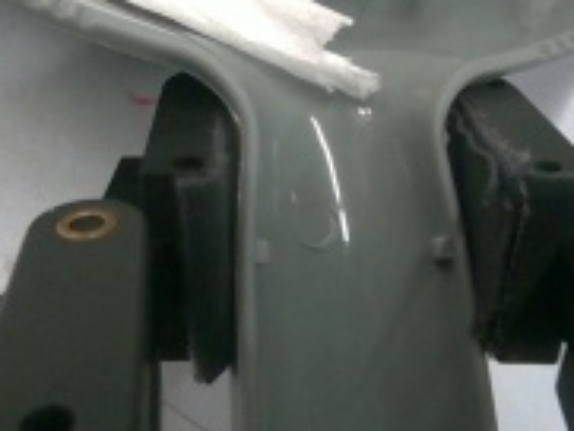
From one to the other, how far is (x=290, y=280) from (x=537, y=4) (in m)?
0.066

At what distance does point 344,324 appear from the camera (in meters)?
0.086

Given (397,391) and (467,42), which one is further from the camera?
(467,42)

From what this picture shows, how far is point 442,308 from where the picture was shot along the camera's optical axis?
0.281 ft

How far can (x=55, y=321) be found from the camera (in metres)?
0.062

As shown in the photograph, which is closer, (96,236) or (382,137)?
(96,236)

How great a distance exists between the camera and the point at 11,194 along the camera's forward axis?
4.29 inches

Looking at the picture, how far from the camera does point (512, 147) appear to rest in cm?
8.3

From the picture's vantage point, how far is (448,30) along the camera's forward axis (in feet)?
0.385

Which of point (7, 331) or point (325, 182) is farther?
point (325, 182)

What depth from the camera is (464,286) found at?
8.6cm

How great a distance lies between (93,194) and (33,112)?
17 mm

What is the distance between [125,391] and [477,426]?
0.043 m

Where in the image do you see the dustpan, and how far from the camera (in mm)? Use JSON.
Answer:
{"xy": [363, 331], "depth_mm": 86}

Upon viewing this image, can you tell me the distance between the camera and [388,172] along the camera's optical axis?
9.3 centimetres

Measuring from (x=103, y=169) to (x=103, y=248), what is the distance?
45 millimetres

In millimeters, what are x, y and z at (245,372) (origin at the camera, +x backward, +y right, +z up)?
(-83, -5, -19)

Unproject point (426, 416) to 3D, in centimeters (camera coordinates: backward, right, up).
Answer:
(-8.1, 1.6, -2.3)
